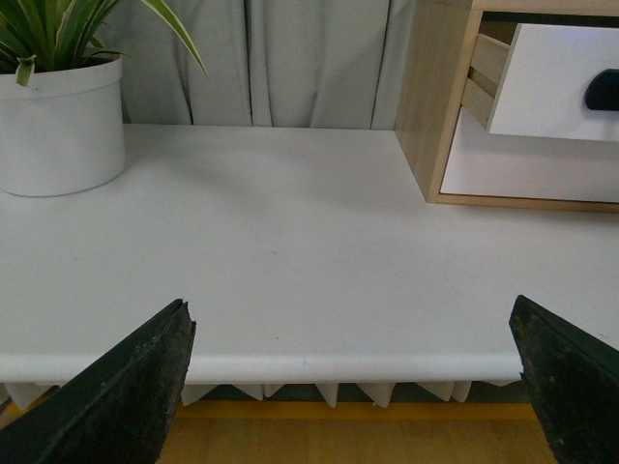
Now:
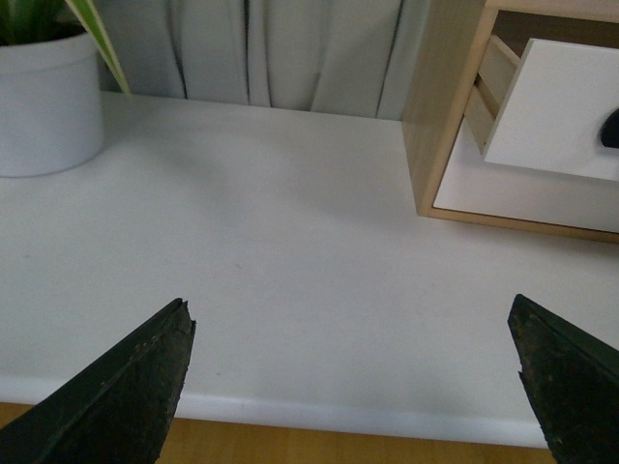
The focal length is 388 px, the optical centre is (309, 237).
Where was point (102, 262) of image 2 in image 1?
[146, 258]
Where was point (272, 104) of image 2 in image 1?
[273, 124]
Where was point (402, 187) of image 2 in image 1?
[408, 181]
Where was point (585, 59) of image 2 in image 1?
[565, 37]
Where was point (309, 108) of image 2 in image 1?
[309, 125]
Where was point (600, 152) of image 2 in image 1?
[587, 115]
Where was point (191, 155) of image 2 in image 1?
[208, 169]
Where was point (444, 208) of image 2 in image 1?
[451, 193]
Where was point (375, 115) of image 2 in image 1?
[370, 127]
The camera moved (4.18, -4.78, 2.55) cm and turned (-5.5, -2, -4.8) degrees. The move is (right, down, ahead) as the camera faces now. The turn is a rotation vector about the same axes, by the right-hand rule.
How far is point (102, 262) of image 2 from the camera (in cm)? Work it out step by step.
Match in image 1: (146, 258)
Lens distortion: small
With the camera's turn undone = (146, 258) rotated by (5.5, 2, 4.8) degrees = (162, 208)
Disparity in x = 162 - 102 = 60 px
Pixels from centre = 162 - 309 = -147 px
Depth = (focal length * move right - pixels from centre * move ahead) / disparity = (388 * 4.18 - (-147) * 2.55) / 60 = (1621.84 - (-374.85)) / 60 = 1996.69 / 60 = 33.3 cm
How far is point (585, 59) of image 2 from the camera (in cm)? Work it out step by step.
Match in image 1: (565, 37)
Lens distortion: small
With the camera's turn undone = (565, 37) rotated by (5.5, 2, 4.8) degrees = (619, 6)
Disparity in y = 6 - 59 = -53 px
Pixels from centre = 6 - 237 = -231 px
Depth = (focal length * move down - pixels from centre * move ahead) / disparity = (388 * (-4.78) - (-231) * 2.55) / (-53) = (-1854.64 - (-589.05)) / (-53) = -1265.59 / (-53) = 23.9 cm
